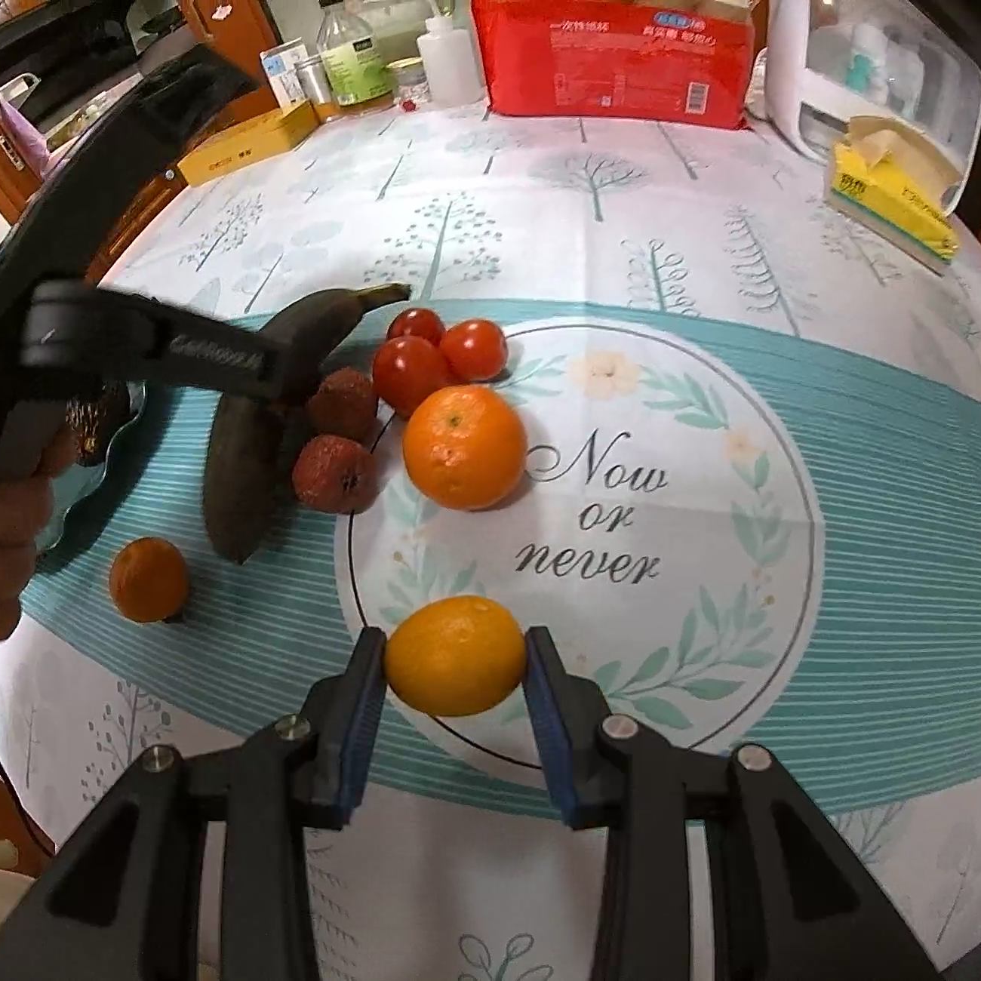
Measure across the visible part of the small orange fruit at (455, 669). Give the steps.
Real span ~ 3.0 cm
Edges: (455, 597), (455, 716)
Span in the image = 716 - 597 = 119 px
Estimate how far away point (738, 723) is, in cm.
12.8
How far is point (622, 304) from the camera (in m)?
0.21
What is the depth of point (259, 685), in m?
0.17
